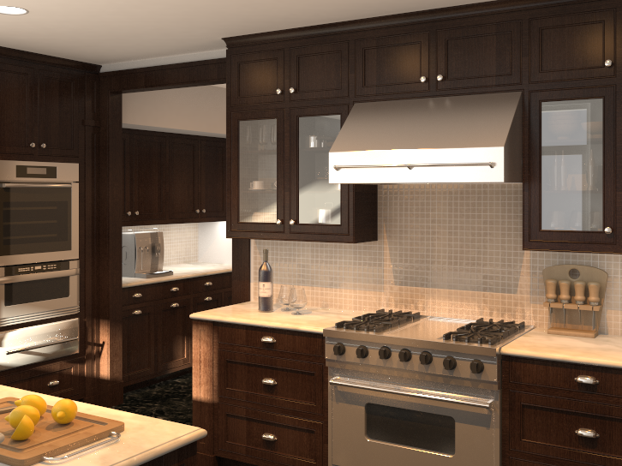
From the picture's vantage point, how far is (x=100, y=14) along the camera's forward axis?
4.00 metres

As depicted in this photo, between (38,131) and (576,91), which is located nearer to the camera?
(576,91)

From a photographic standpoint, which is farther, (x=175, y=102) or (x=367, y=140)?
(x=175, y=102)

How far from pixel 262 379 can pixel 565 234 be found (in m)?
1.80

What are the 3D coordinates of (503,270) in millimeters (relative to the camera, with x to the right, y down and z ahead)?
(1040, 199, 4152)

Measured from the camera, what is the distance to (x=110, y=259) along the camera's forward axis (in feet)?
18.6

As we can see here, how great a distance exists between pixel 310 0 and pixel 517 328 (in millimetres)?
1986

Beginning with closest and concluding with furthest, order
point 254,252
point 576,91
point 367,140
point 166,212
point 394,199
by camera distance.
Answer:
point 576,91, point 367,140, point 394,199, point 254,252, point 166,212

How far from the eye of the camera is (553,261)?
402 cm

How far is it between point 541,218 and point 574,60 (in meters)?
0.78

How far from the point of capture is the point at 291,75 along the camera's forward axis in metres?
4.43

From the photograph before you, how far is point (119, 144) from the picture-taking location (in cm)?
572

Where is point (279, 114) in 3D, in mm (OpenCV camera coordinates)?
(-187, -710, 4487)

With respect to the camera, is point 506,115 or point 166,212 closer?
point 506,115

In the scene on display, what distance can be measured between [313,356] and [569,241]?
4.69 feet

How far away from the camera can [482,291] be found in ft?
13.8

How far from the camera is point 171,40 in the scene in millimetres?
4726

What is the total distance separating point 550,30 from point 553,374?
1.63 m

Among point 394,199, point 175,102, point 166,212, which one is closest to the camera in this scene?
point 394,199

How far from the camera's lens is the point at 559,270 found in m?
3.94

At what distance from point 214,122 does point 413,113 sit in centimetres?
320

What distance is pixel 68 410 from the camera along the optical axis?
7.39 ft

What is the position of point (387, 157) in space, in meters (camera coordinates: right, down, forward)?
(0.39, -0.38, 3.82)
